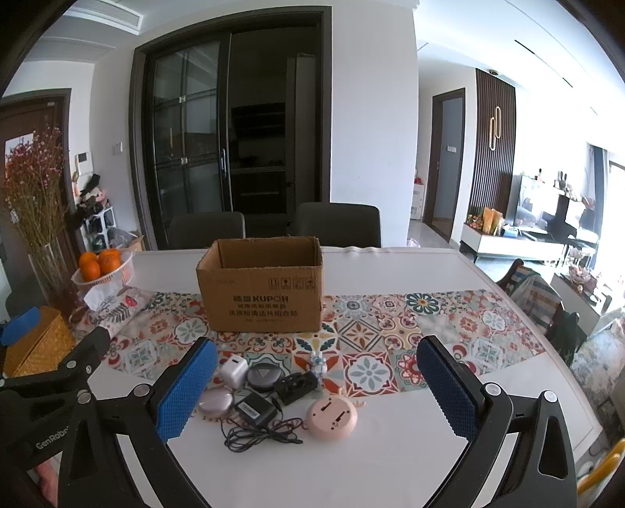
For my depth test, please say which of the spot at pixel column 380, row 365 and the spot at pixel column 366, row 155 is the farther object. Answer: The spot at pixel column 366, row 155
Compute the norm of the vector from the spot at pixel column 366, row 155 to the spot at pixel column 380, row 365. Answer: Approximately 1437 mm
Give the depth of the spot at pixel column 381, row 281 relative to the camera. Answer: Approximately 668 mm
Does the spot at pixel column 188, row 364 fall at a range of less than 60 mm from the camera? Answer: Nope
